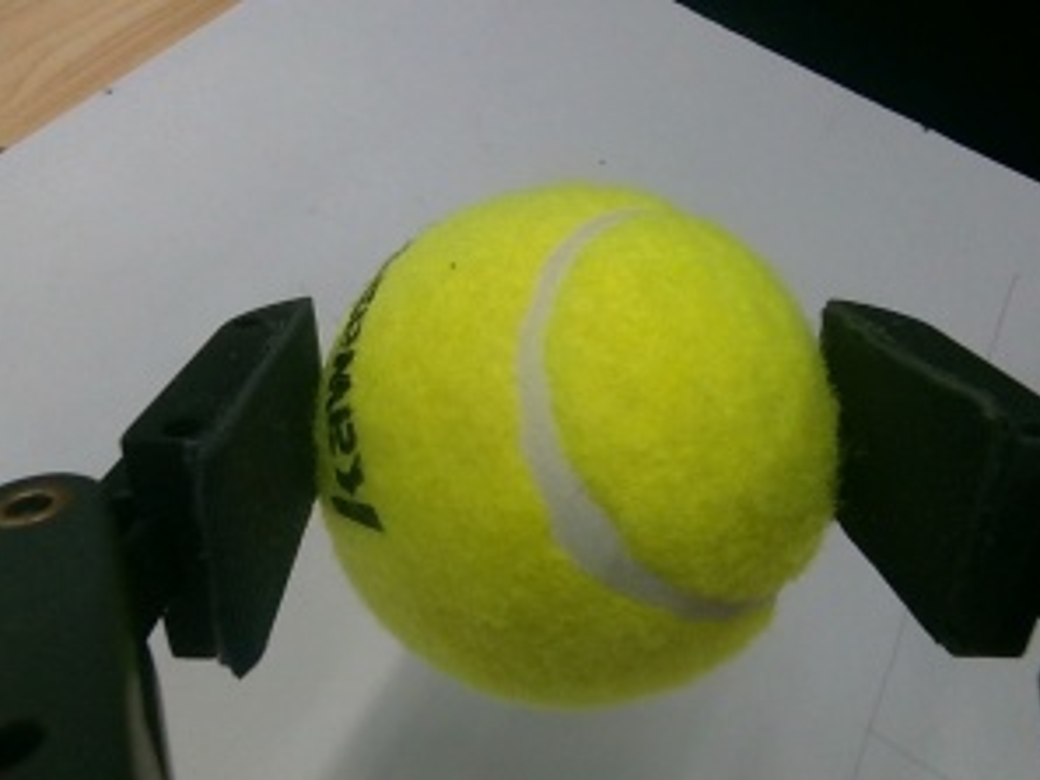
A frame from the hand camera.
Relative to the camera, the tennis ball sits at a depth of 8 cm.
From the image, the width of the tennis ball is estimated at 7 cm.
